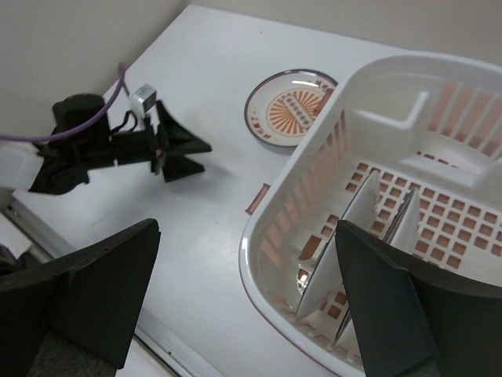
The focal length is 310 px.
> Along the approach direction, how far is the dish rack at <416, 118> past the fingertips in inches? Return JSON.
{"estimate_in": 10.9}
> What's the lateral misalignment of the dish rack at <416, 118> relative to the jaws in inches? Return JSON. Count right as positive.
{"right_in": 9.0}
